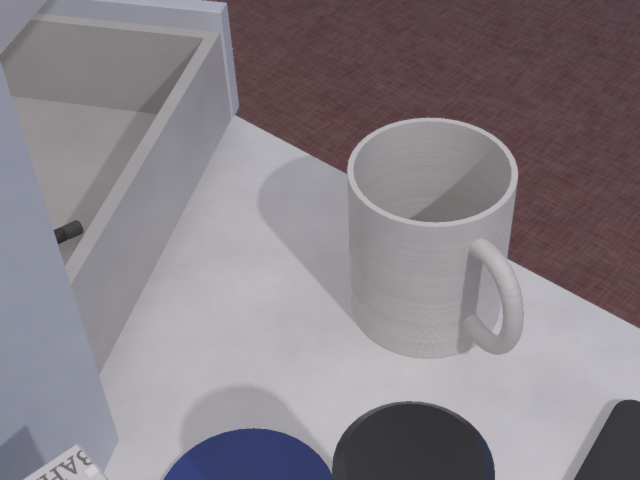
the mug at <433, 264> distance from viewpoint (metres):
0.47
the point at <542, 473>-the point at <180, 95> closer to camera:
point at <542, 473>
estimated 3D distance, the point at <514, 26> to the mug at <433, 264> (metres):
1.96
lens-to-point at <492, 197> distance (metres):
0.51
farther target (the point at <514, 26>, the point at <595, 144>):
point at <514, 26>
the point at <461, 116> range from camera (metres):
2.06
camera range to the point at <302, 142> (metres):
2.02
